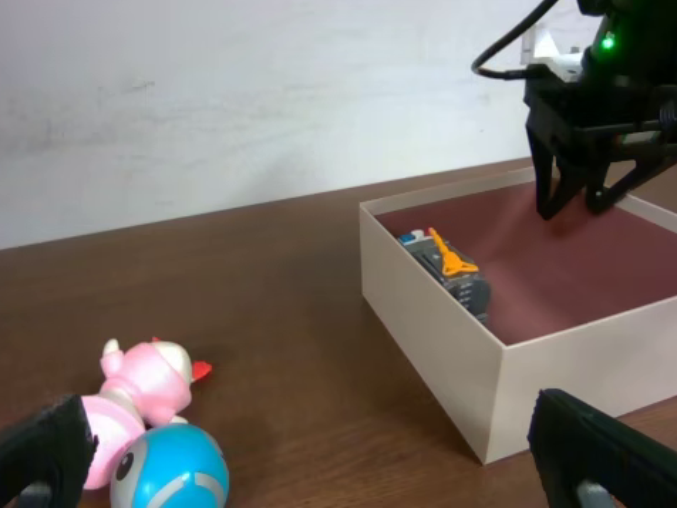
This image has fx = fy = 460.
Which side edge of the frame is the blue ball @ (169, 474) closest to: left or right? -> left
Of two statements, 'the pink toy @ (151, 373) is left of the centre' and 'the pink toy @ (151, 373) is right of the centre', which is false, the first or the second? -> the second
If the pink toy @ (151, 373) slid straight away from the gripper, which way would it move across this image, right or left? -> left
